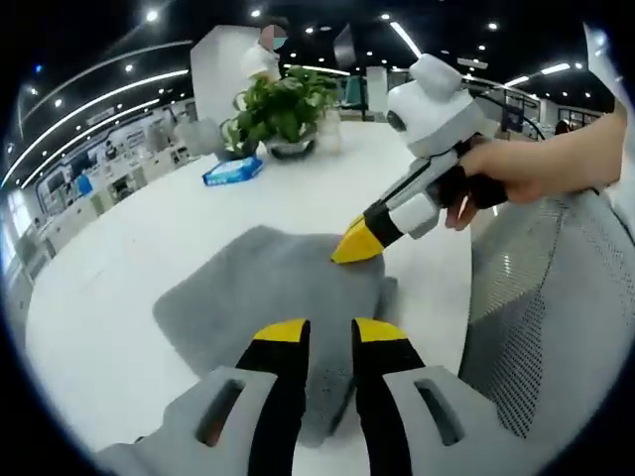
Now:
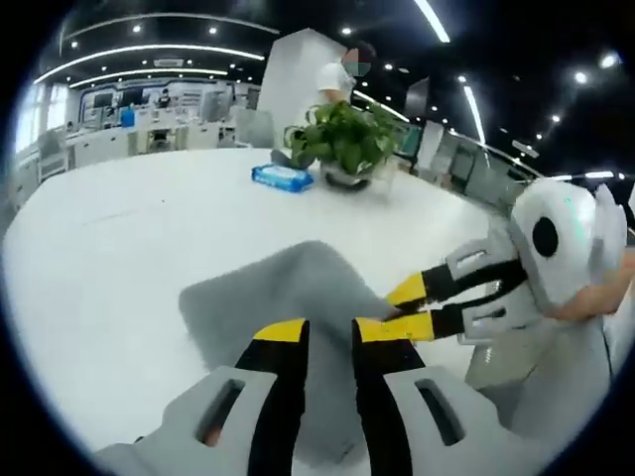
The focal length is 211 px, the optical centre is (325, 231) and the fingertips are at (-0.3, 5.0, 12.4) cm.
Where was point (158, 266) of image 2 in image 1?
[140, 297]
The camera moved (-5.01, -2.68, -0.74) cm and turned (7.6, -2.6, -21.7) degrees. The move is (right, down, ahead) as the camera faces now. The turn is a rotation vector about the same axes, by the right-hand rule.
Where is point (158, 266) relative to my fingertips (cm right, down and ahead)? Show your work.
Match in image 1: (140, 297)
Lens distortion: too large to triangulate
Depth by eye ≈ 22.0 cm
Right of the camera ≈ -23.2 cm
Down from the camera ≈ 4.8 cm
From the fingertips = (right, down, depth) - fingertips = (-23.2, 4.8, 22.0) - (-0.3, 5.0, 12.4) = (-22.9, -0.2, 9.6) cm
Between the fingers? no
